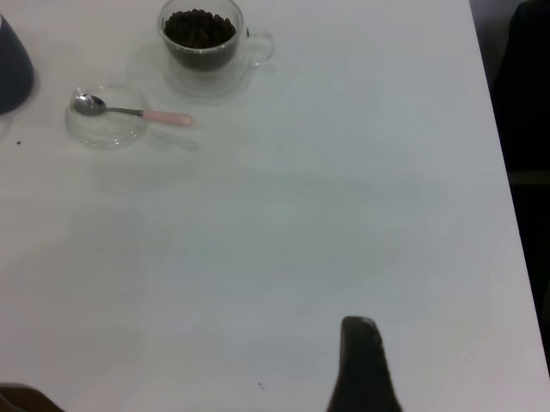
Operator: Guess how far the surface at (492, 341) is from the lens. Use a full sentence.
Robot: Seen from the camera, the surface at (492, 341) lies at a depth of 18.4 inches.
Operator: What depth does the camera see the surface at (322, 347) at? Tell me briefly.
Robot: The surface at (322, 347) sits 18.0 inches from the camera.
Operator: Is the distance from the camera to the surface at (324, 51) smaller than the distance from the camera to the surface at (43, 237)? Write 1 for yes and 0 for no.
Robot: 0
